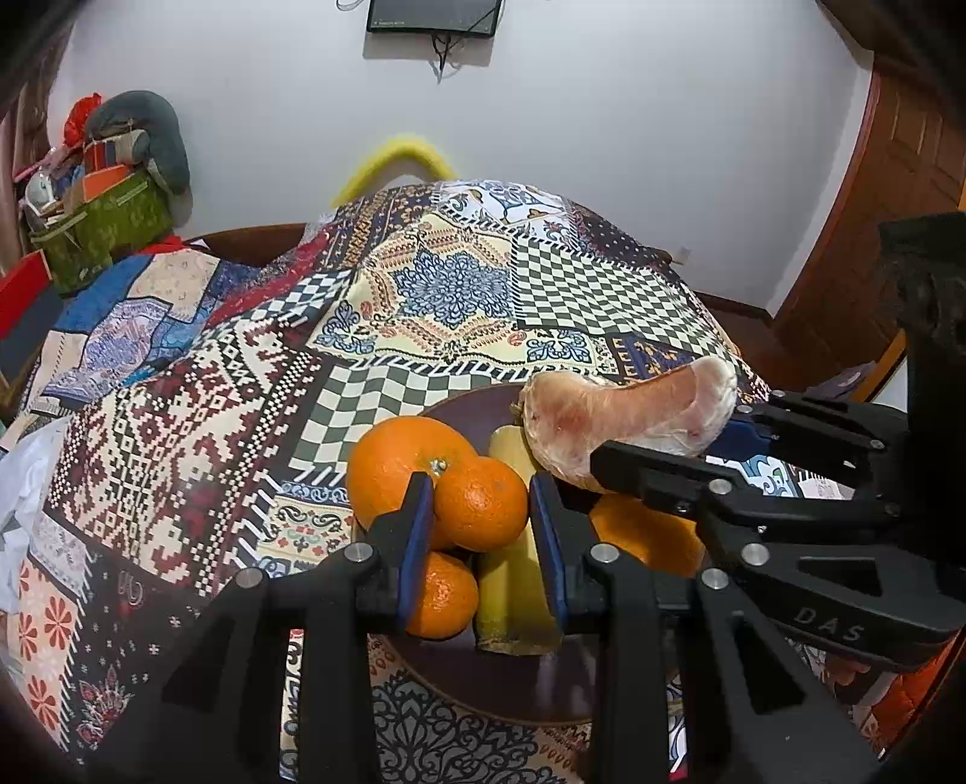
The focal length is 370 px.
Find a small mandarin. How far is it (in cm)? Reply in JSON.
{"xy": [480, 504], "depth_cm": 10.9}
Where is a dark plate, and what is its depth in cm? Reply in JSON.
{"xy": [459, 410], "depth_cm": 21.0}
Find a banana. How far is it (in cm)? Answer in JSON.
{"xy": [514, 579], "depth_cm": 13.2}
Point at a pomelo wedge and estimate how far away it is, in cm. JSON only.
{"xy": [628, 417], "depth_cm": 14.5}
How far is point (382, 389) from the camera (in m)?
0.231
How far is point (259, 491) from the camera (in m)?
0.156
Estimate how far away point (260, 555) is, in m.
0.134
